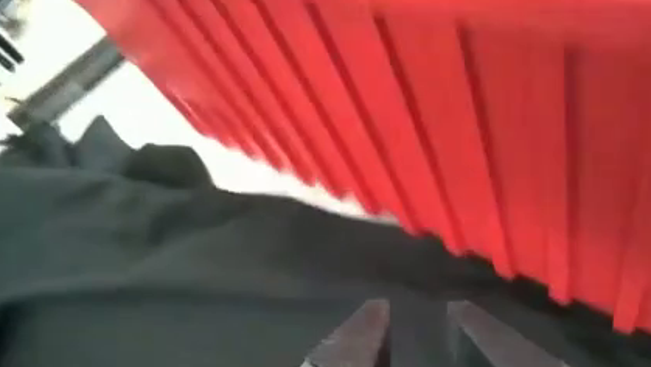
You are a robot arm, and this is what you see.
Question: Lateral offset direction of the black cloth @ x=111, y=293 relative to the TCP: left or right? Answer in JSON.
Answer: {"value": "left"}

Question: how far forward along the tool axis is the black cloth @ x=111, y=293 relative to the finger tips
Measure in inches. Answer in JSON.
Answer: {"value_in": 9.4}

